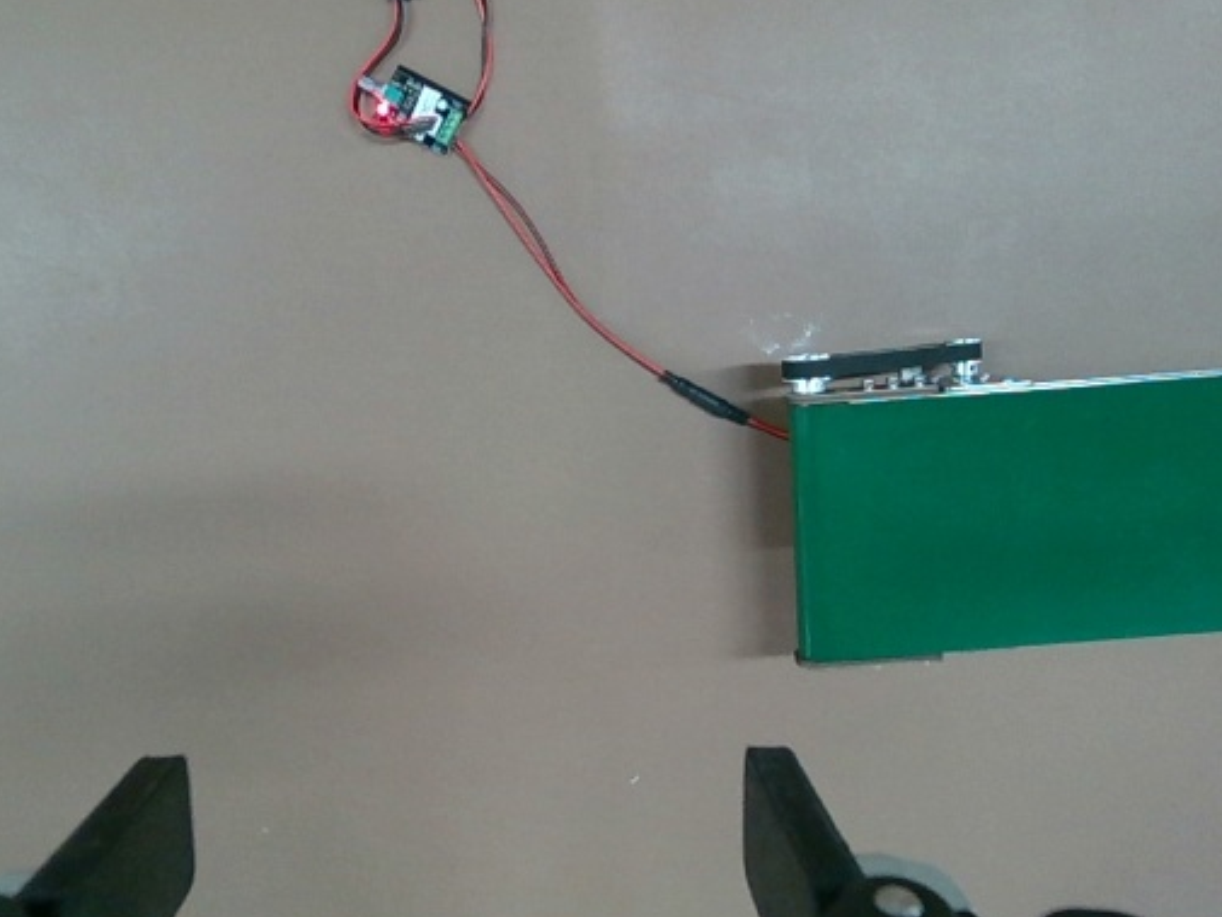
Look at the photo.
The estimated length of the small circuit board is 2 inches.
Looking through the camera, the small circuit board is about 22 inches away.
